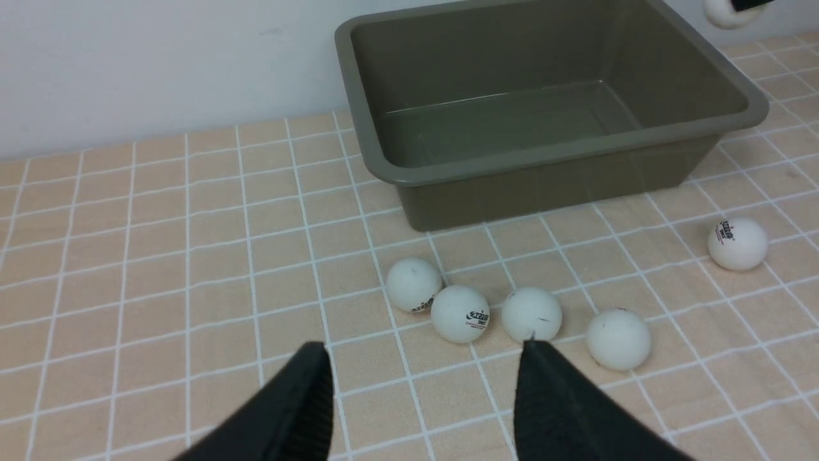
The physical width of the ball seen at (459,315) comes out to 39 mm.
In camera coordinates, the ball seen at (459,315) has a depth of 377 mm.
